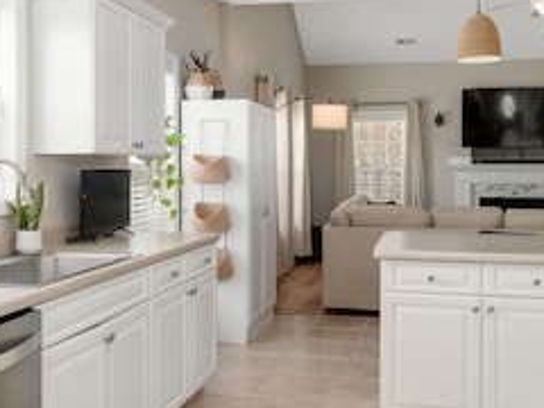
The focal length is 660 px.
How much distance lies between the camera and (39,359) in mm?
2107

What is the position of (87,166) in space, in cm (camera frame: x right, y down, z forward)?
(-102, -21, 361)

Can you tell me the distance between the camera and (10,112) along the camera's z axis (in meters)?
2.99

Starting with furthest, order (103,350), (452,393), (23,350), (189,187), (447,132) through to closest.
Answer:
(447,132), (189,187), (452,393), (103,350), (23,350)

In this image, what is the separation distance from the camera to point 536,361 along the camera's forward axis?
3.07 m

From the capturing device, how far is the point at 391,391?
3.24 m

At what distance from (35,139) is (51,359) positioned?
4.28ft

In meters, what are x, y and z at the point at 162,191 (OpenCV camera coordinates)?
(-0.82, -0.10, 4.86)

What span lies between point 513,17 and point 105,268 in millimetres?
7578

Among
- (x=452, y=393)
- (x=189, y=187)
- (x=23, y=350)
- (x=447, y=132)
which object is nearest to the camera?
(x=23, y=350)

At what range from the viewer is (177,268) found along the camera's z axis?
3.32 metres

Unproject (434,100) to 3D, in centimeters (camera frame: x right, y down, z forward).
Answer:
(244, -157, 979)

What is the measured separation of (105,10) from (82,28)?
0.59 ft

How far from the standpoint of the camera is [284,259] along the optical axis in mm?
8194

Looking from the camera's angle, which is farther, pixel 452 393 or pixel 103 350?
pixel 452 393

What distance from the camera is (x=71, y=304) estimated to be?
2297 mm

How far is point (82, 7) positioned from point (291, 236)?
19.5 ft

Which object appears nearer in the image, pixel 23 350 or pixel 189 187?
pixel 23 350

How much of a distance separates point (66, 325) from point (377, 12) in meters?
7.37

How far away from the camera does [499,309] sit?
3.08 m

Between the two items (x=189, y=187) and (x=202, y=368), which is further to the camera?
(x=189, y=187)

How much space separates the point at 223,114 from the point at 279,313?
2.03m

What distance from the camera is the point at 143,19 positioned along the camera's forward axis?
3578 millimetres
